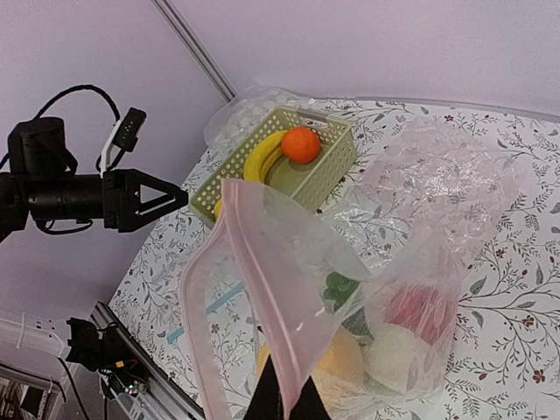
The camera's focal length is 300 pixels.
i need the depth for the spot at pixel column 182, row 136
Answer: Depth: 810 mm.
How far away does the spot at pixel column 54, row 262 sit from the point where this was shot?
Answer: Somewhere near 575 mm.
Who's closer to the camera, the spot at pixel column 449, row 92 or the spot at pixel column 38, row 130?
Answer: Pretty sure it's the spot at pixel column 38, row 130.
Please tell me the depth of the spot at pixel column 306, row 143 as seen from the camera.
Answer: Estimated at 561 mm.
